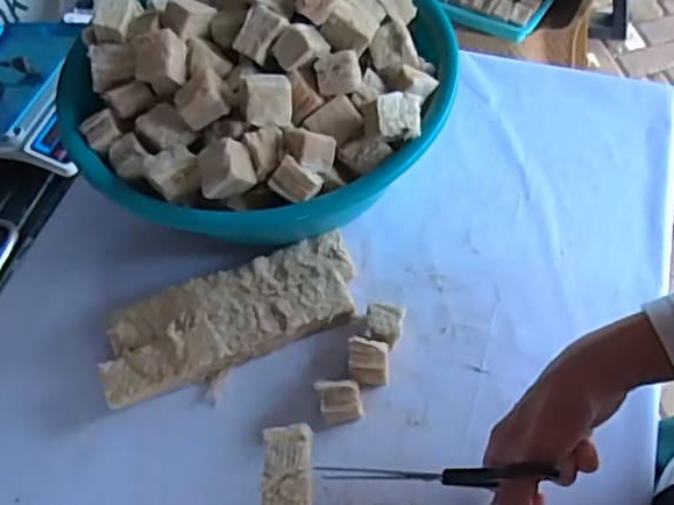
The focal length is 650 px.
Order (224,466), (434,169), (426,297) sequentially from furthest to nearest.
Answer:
(434,169) > (426,297) > (224,466)

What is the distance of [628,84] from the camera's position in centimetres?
69.0

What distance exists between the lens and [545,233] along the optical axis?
616 millimetres

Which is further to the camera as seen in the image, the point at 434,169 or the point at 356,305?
the point at 434,169

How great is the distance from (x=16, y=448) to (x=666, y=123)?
0.696m

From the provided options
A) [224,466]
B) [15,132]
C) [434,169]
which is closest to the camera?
[224,466]

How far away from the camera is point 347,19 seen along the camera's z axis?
21.44 inches

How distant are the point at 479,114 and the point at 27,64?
1010 mm

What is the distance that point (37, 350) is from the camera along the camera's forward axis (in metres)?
0.598

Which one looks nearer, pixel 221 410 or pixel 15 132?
pixel 221 410

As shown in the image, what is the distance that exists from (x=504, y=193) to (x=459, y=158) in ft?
0.198

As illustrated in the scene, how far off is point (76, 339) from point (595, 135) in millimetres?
548

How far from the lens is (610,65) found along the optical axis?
5.923 feet

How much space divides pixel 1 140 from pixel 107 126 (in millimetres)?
808

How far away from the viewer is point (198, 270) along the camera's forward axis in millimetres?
616

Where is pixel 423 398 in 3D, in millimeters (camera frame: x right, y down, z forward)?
(73, 123, 543)

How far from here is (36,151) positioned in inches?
47.39

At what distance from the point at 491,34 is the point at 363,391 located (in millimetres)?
993

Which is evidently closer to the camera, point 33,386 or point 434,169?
point 33,386

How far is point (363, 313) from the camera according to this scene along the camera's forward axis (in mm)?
580

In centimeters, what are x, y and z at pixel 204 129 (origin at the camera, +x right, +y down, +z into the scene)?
(-11.0, -10.2, 54.3)

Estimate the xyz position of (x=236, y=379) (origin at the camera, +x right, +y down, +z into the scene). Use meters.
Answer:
(-0.086, 0.109, 0.561)

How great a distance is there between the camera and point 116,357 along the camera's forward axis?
0.558 meters
